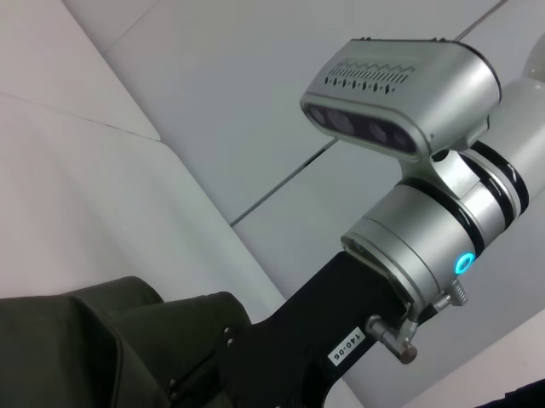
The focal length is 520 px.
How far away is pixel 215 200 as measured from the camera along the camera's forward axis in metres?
0.851

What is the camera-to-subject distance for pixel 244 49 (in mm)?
833

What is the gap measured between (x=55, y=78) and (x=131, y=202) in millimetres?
201

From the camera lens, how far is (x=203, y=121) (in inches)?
33.72

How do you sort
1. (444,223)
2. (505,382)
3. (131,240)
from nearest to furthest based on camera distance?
1. (444,223)
2. (131,240)
3. (505,382)

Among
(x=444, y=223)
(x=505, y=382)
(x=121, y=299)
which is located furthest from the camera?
(x=505, y=382)

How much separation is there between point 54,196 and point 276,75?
460mm

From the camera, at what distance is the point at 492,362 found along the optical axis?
64.27 inches

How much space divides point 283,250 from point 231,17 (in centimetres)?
38.4

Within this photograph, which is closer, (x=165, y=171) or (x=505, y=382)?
(x=165, y=171)

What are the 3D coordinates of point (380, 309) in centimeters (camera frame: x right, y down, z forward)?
(6.4, 5.8, 29.2)

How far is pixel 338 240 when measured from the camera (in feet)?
2.622

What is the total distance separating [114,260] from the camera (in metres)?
0.468

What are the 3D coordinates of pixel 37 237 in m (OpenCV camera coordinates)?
(-0.174, 0.023, 0.397)

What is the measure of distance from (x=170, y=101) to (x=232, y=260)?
310mm

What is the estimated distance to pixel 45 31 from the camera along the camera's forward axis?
73.8 cm

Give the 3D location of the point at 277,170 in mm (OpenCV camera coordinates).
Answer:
(17, -59, 824)

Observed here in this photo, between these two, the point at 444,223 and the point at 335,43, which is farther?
the point at 335,43

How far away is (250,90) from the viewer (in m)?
0.833

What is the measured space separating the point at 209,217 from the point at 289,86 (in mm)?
241

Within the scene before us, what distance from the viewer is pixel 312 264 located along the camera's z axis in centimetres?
81.2

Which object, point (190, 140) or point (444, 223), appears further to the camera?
point (190, 140)

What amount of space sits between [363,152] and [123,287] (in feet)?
1.525
